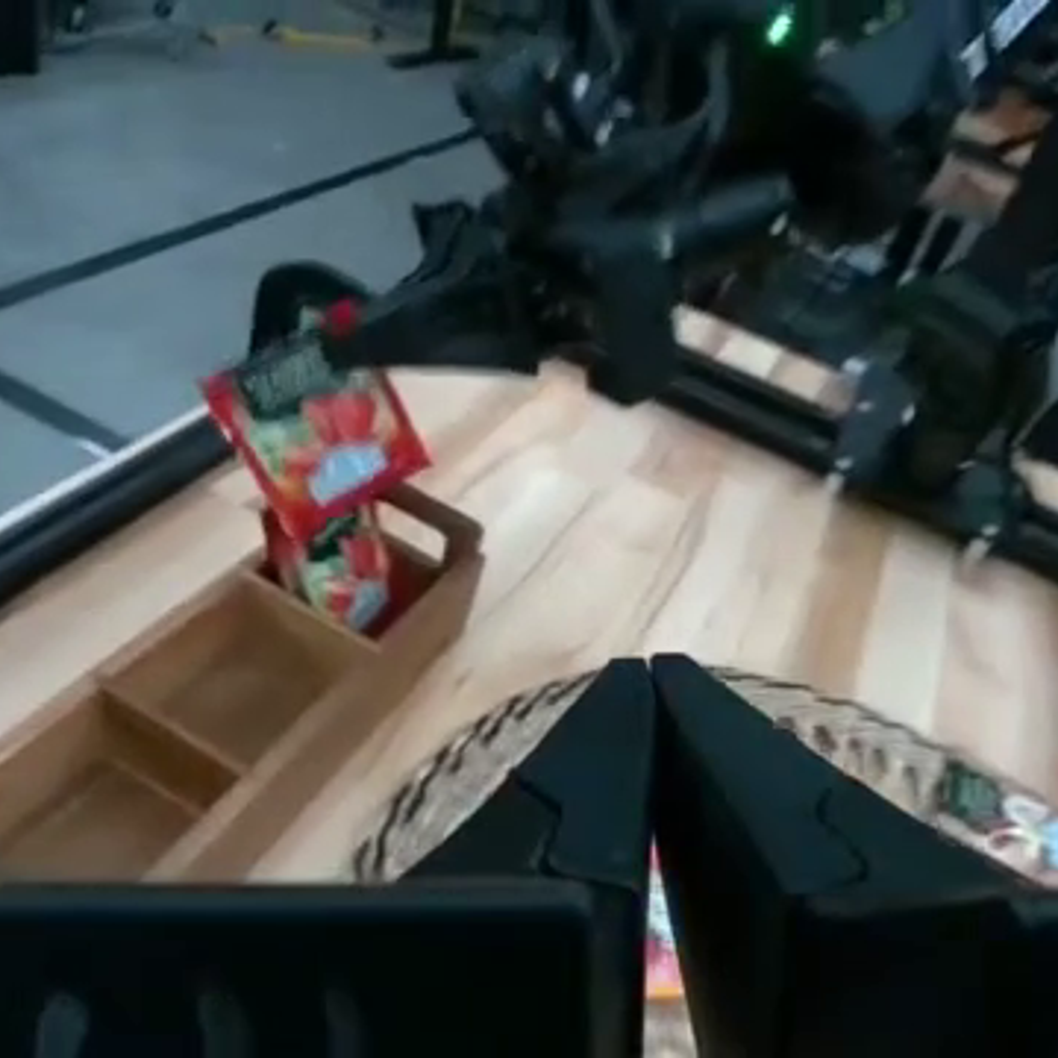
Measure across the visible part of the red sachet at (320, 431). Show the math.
Physical span ≈ 7.5 cm
Edge pixels: (270, 350), (366, 505)
Span in the image = √((366 − 270)² + (505 − 350)²) = 182 px
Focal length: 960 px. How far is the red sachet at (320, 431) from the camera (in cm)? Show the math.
Depth = focal length × physical span / span in the image = 960 × 7.5 / 182 = 39.6 cm
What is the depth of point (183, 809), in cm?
35.1
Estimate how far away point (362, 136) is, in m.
3.650
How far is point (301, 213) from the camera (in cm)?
298.2
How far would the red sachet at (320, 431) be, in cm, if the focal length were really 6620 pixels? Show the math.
Depth = focal length × physical span / span in the image = 6620 × 7.5 / 182 = 272.8 cm
